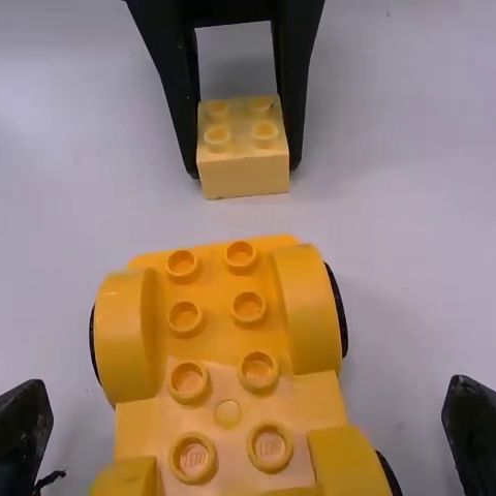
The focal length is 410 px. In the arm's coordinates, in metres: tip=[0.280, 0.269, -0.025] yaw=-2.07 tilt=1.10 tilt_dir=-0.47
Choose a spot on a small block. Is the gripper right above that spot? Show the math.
Small block: pixel (244, 179)
Going straight down, the gripper lands at: (248, 401)
Error right in the picture ≈ -0.001 m
Error up in the picture ≈ 0.081 m
Picture right, in the arm's axes = (cos(yaw), sin(yaw)) = (cos(-2.07), sin(-2.07)) = (-0.479, -0.878)
Picture up, in the arm's axes = (-sin(yaw), cos(yaw)) = (0.878, -0.479)
Move = error right · picture right + error up · picture up = -0.001 · (-0.479, -0.878) + 0.081 · (0.878, -0.479) = (0.072, -0.038) m
Goal = tip + move = (0.280, 0.269) + (0.072, -0.038) = (0.352, 0.231) m
Distance to move = √(0.072² + (-0.038)²) = 0.081 m
Lined up (within 0.02 m)? 0.081 ≥ 0.02, so no
